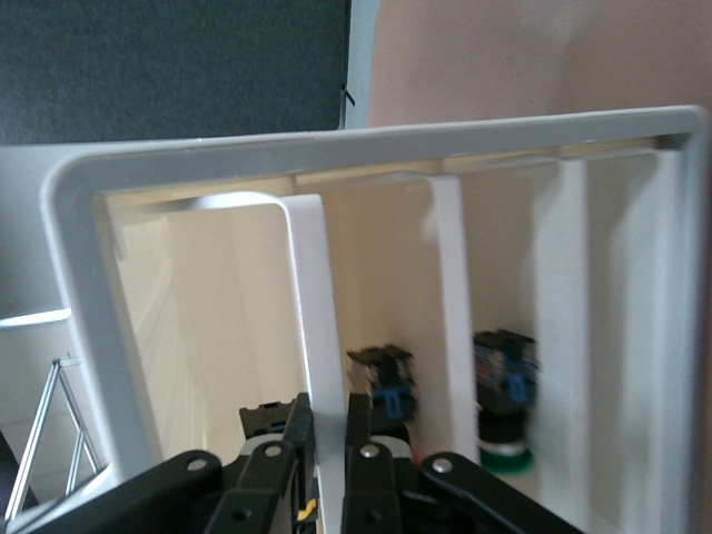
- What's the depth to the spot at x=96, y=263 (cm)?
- It's 12.9 cm away.
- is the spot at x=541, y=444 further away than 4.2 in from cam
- yes
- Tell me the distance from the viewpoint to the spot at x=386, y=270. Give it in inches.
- The depth is 9.5 in.
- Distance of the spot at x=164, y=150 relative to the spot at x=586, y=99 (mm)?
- I'd say 277 mm.
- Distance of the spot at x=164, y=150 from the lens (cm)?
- Its depth is about 13.0 cm.
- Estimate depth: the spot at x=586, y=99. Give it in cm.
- Roughly 28.9 cm.
